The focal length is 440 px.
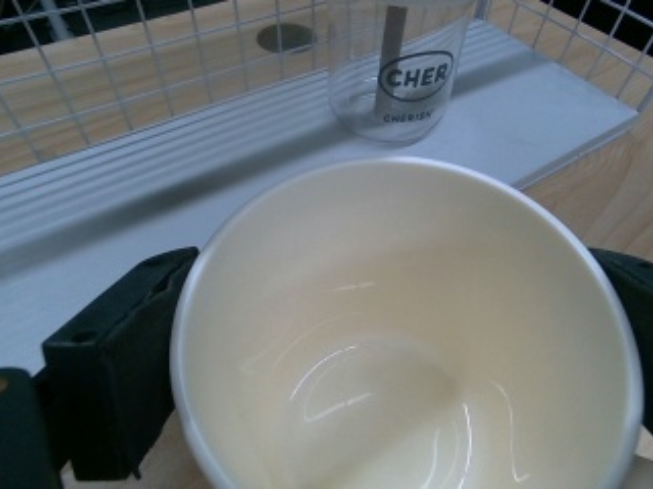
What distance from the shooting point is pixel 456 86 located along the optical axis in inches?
11.85

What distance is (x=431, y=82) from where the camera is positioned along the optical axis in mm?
221

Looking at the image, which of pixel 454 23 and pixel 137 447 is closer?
pixel 137 447

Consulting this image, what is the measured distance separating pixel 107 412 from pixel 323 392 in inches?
2.57

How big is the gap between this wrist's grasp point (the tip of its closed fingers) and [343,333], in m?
0.026

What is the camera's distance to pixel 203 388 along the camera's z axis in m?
0.081

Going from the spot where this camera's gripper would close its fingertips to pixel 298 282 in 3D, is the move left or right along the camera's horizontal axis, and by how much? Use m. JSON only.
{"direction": "left", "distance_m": 0.021}

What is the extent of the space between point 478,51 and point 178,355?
0.335 m

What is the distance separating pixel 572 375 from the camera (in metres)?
0.083

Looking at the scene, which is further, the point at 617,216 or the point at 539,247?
the point at 617,216

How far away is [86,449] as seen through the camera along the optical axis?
0.069 m

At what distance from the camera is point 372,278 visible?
12.0 cm

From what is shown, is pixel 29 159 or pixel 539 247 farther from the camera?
pixel 29 159

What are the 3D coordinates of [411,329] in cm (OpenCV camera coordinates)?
(2.5, 2.5, 13.0)

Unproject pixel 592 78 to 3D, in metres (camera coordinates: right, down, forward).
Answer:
(0.209, -0.131, 0.337)

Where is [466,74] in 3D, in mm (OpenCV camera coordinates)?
(100, -121, 311)

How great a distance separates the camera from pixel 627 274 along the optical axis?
0.080 m

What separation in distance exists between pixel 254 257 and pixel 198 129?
0.641 ft

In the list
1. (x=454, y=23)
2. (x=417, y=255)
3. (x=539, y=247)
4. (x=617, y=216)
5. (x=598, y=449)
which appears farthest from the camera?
(x=617, y=216)

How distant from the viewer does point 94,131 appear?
0.923 feet

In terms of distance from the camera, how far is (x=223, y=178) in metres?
0.243

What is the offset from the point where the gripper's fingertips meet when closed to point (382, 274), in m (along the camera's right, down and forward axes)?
(0.001, 0.000, 0.006)

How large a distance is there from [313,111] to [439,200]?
0.196 metres

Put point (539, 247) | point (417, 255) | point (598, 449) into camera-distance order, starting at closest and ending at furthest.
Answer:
point (598, 449) → point (539, 247) → point (417, 255)

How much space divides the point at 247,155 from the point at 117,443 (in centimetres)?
20.3

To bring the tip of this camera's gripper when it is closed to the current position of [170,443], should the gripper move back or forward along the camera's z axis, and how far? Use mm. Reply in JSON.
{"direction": "forward", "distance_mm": 62}

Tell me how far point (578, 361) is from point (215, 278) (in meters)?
0.072
